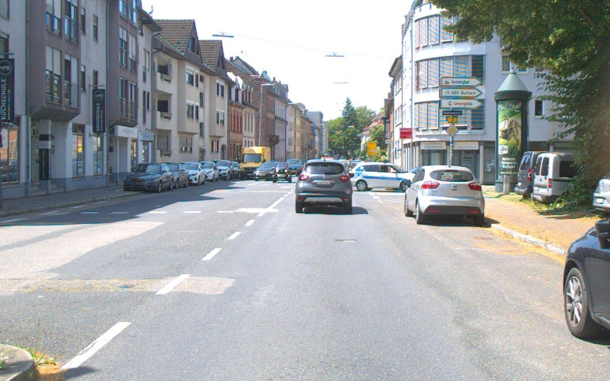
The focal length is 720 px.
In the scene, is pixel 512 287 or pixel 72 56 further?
pixel 72 56

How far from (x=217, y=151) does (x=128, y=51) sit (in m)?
33.2

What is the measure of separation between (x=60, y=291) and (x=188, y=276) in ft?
5.51

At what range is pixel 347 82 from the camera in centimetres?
6774

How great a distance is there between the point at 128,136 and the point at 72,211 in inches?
806

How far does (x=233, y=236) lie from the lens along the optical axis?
15152mm

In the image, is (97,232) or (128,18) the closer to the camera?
(97,232)

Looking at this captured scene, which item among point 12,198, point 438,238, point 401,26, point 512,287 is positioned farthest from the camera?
point 401,26

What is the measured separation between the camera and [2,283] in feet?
30.7

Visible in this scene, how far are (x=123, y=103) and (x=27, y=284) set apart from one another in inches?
1374

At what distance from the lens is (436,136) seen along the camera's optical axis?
4817 cm

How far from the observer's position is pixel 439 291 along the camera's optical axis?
335 inches

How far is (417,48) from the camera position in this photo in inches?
1975

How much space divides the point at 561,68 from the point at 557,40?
743 millimetres

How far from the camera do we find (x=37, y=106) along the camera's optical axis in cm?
2991

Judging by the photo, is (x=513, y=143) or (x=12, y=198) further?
(x=513, y=143)

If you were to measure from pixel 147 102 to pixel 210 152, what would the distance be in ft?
68.6

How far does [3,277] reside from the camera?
395 inches

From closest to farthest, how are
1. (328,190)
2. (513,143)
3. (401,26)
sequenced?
(328,190), (513,143), (401,26)

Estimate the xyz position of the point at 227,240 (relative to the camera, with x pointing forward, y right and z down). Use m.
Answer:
(14.19, -1.50, 0.93)

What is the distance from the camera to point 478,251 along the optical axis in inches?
505

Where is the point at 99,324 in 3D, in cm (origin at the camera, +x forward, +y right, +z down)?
(701, -194, 121)

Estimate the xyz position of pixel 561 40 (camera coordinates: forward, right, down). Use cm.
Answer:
(2234, 813, -454)
